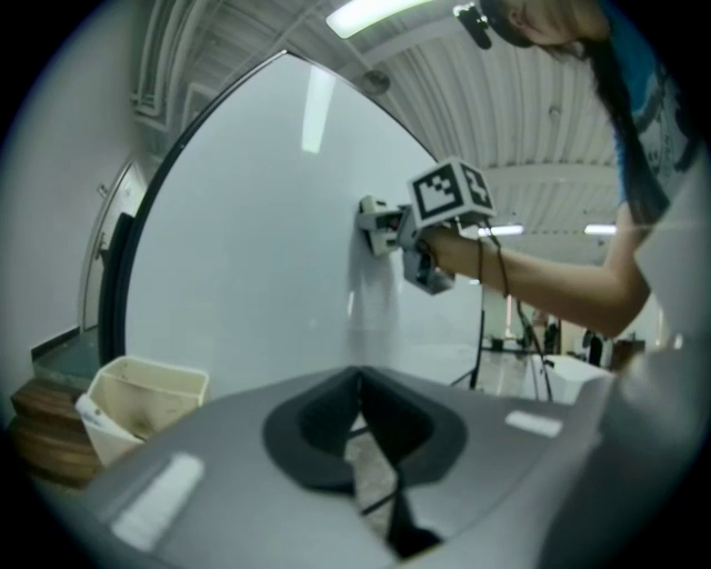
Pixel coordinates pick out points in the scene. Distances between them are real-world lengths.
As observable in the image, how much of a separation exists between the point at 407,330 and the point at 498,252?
26.9cm

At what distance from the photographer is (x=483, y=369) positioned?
3270 mm

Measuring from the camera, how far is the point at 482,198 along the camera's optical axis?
0.151 meters

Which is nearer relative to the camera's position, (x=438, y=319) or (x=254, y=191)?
(x=254, y=191)

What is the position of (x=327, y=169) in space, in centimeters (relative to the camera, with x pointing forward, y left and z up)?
(27.7, 5.5, 21.5)

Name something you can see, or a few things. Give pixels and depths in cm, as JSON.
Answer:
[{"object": "board", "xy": [244, 245], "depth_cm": 19.9}, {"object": "eraser", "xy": [381, 242], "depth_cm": 28.7}]

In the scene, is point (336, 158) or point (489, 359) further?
point (489, 359)

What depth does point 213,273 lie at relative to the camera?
6.85 inches

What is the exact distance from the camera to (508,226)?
2021mm

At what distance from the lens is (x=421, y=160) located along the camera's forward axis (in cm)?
49.9

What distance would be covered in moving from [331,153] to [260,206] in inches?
7.35

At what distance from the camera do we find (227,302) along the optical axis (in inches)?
7.19

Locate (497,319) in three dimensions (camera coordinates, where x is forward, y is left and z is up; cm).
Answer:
(484.8, -496.9, -127.6)

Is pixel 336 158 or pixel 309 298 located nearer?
pixel 309 298

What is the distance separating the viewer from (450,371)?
54.2cm

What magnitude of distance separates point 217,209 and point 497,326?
7.141 meters

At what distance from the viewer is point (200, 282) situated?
0.164 m

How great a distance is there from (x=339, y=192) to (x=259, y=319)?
0.836 ft
